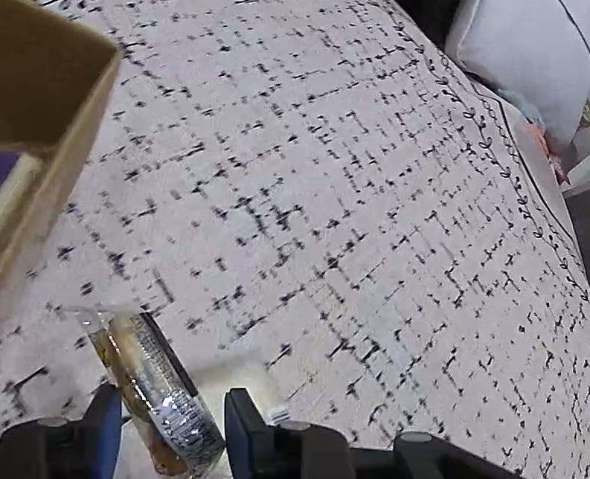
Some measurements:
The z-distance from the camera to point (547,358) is 47 centimeters.
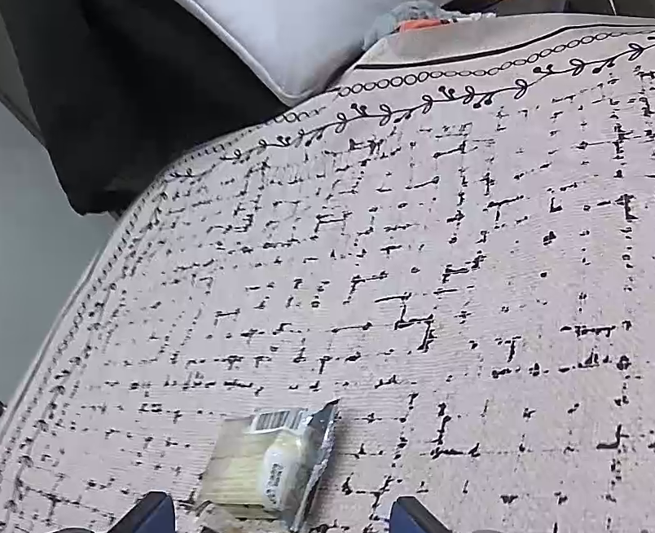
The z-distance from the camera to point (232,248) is 49 centimeters.
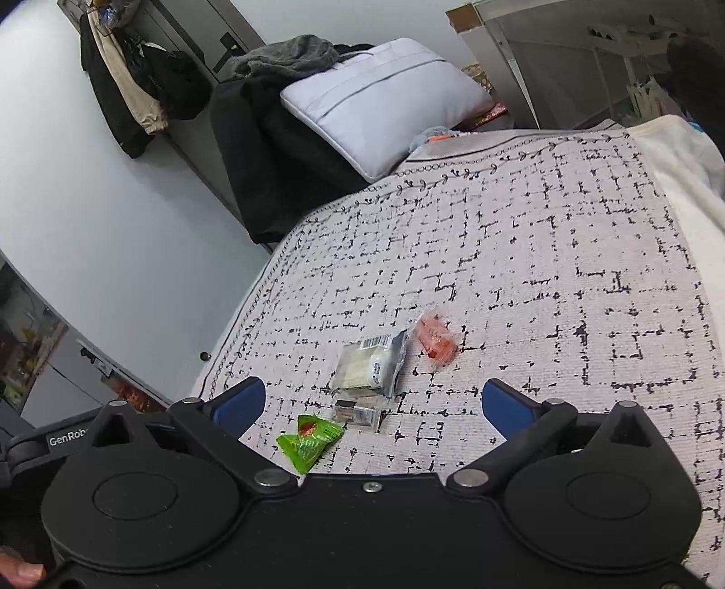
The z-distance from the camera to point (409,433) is 26 centimeters.
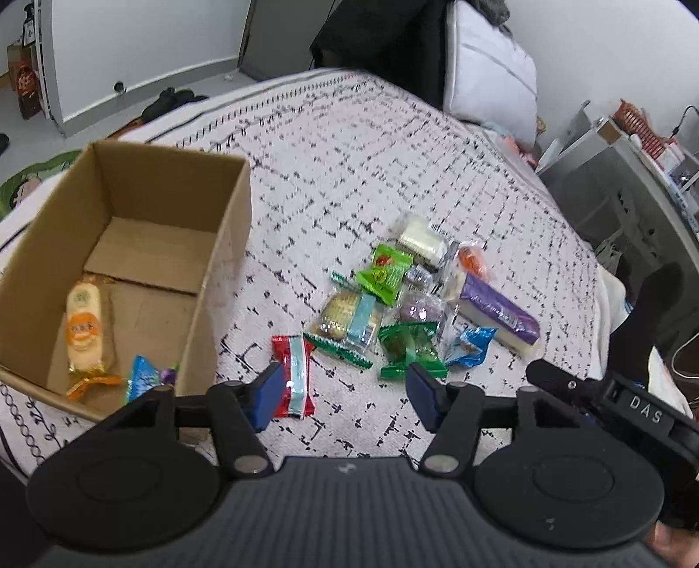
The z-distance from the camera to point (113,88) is 83 centimeters.
